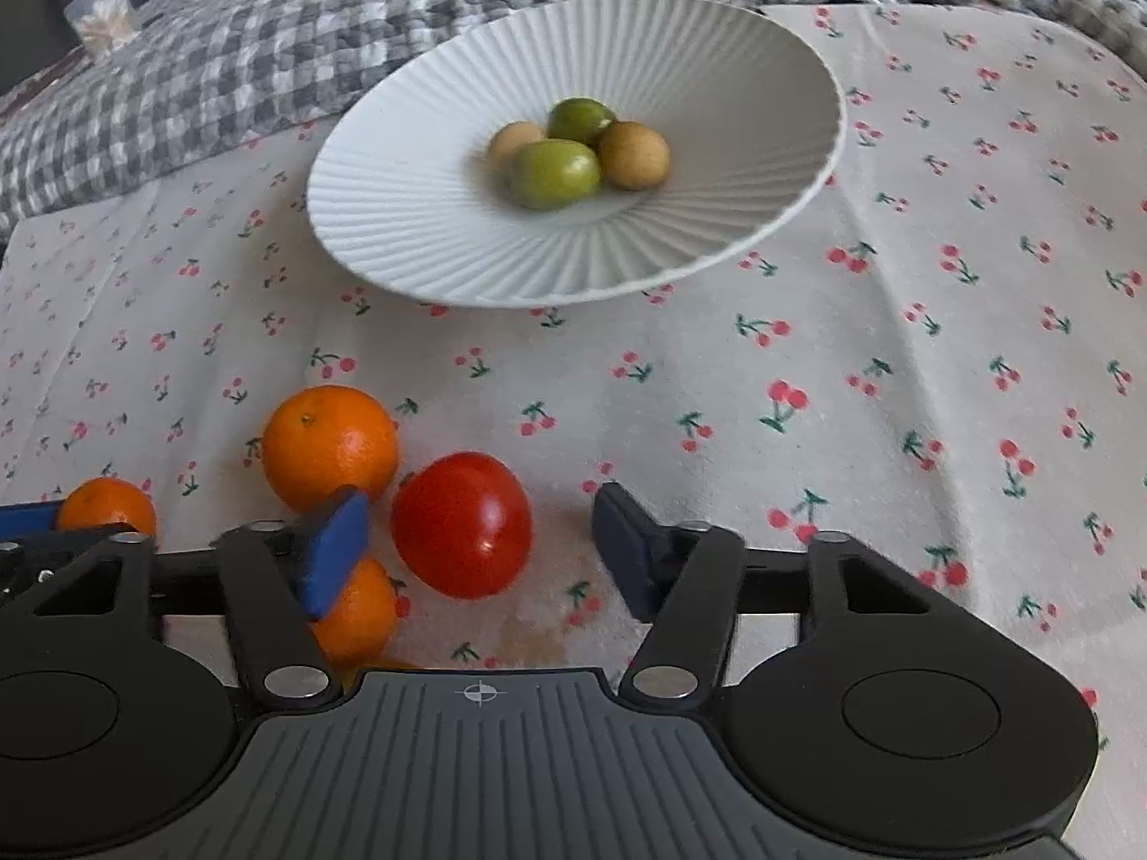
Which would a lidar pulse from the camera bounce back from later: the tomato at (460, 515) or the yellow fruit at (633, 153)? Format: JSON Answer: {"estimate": "the yellow fruit"}
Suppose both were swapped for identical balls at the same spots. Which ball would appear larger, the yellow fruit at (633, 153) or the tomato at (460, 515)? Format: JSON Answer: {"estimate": "the tomato"}
